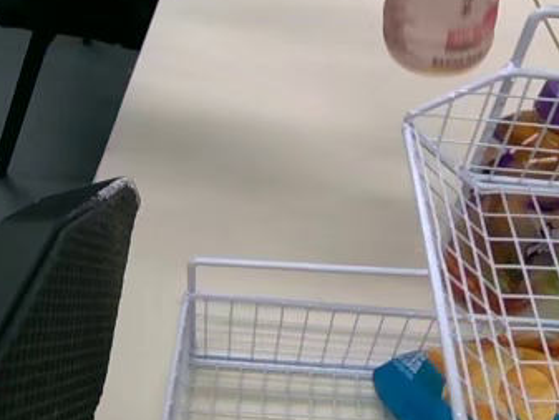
Say how far the spot at (x=438, y=5) is from the spot at (x=38, y=269). Use millimetres. Answer in JSON. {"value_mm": 283}
Tell me the distance from the viewpoint to the spot at (x=412, y=19). Use millimetres. Answer in JSON. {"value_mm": 321}
Given the spot at (x=452, y=57) and the spot at (x=92, y=332), return the one closer to the camera. Answer in JSON. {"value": "spot at (x=92, y=332)"}
Check if the spot at (x=471, y=19) is closer to camera than the spot at (x=38, y=269). Answer in JSON. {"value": false}
Relative to the camera, is the spot at (x=55, y=261) nearer than the spot at (x=438, y=5)? Answer in JSON. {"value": true}
